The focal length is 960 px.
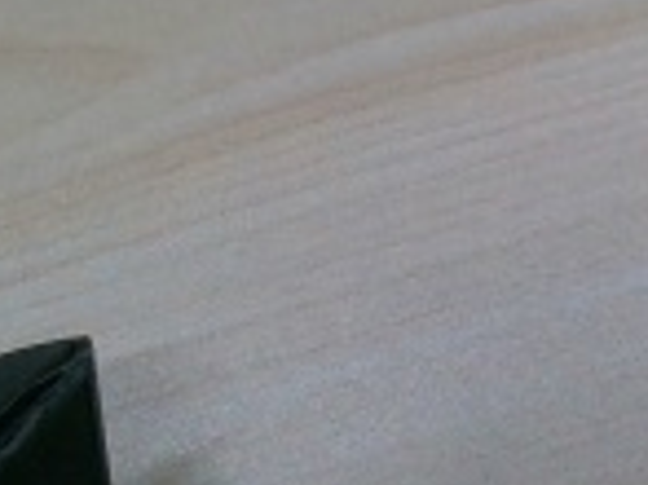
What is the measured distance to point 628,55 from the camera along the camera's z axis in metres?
0.125

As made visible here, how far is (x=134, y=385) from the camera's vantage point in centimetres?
11.2

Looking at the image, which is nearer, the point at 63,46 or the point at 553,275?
the point at 553,275

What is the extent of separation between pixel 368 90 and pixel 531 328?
40mm

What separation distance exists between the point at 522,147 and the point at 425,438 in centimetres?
4.0

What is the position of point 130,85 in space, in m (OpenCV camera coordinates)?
(-0.025, -0.020, 0.134)

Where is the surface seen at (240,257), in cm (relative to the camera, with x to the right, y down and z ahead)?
(-0.9, 0.2, 11.8)

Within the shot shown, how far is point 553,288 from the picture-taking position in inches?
4.31

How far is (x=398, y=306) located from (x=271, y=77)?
3.8 centimetres

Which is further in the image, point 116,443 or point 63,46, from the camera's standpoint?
point 63,46

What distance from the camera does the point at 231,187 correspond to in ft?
0.405

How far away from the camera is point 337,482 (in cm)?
10.2

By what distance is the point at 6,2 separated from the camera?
144 millimetres

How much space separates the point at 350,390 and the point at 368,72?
0.147 feet

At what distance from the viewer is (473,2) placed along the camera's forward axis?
0.133 m

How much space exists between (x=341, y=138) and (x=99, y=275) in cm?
3.4

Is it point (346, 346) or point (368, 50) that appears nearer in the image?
point (346, 346)

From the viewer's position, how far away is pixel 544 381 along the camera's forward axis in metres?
0.104

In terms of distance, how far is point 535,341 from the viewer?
0.350ft

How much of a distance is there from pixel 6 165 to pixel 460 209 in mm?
58

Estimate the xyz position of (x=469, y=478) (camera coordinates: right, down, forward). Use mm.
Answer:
(16, 25, 100)
